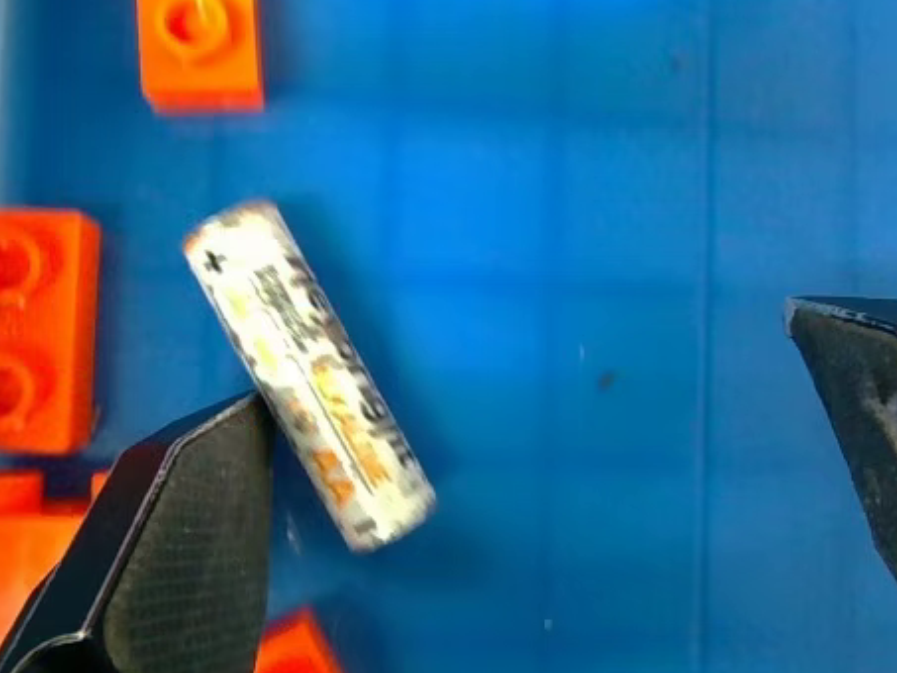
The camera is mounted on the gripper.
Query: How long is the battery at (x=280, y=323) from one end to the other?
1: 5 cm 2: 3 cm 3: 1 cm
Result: 1: 5 cm
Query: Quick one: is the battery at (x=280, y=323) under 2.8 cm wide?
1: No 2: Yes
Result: 2: Yes
